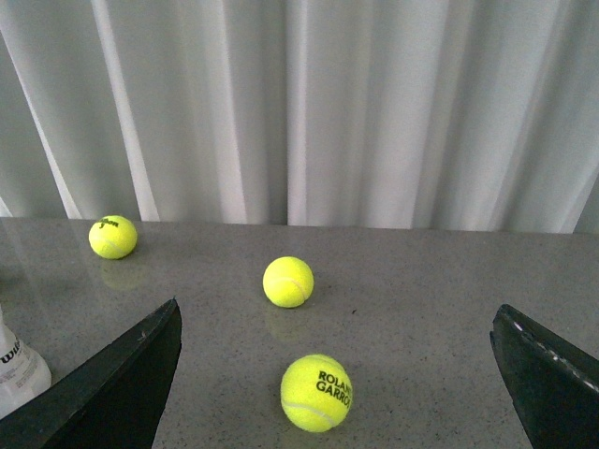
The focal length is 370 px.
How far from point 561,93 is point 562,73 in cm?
3.2

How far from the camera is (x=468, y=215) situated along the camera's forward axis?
70.1 cm

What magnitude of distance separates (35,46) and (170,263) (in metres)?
0.382

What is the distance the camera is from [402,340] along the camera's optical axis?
1.506 feet

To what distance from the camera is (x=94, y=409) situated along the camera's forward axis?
65 millimetres

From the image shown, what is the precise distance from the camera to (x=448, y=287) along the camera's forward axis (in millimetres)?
551

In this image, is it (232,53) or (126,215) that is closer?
(232,53)

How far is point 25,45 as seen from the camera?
0.546 metres

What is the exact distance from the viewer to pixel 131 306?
50.6 cm

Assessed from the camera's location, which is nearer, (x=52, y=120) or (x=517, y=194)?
(x=52, y=120)

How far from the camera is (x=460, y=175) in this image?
0.679m

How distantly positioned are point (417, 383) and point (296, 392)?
15.4 cm

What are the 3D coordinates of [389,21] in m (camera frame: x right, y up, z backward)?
(0.131, 0.303, -0.538)

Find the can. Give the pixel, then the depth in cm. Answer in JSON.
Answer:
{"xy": [17, 369], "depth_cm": 35.5}

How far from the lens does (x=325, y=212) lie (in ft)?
2.322

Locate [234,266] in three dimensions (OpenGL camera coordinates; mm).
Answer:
(-104, -59, -590)

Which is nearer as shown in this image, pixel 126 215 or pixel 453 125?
pixel 453 125

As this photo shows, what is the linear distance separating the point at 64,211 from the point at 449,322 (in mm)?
728
